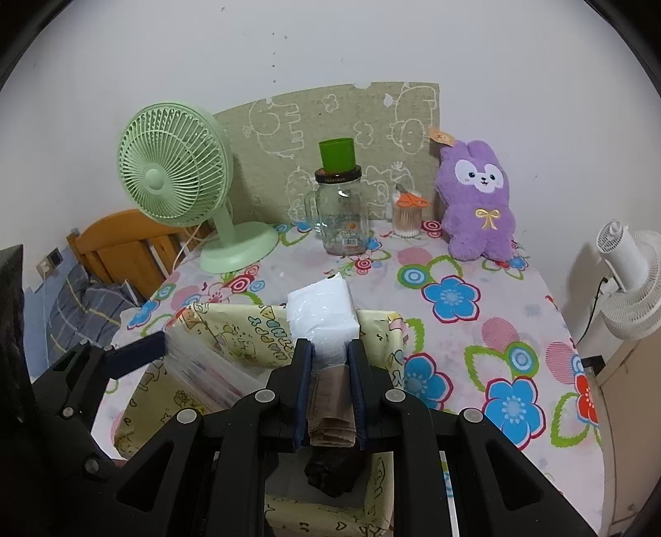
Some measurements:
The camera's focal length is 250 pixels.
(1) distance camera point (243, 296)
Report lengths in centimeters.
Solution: 38.0
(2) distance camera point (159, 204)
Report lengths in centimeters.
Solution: 31.6
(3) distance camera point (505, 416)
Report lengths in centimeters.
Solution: 17.8
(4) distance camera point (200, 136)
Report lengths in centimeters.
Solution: 26.6
